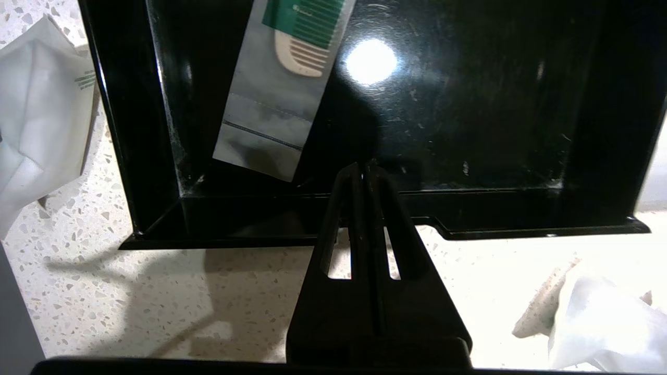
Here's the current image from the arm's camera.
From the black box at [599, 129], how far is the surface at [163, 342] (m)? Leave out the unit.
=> 0.258
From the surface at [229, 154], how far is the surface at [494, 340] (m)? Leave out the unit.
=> 0.196
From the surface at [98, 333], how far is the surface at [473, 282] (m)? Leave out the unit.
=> 0.225
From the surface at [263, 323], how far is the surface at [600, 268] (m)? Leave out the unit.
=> 0.203
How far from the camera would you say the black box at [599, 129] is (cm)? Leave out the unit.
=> 15.1
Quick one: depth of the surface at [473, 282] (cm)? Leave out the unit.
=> 20.1
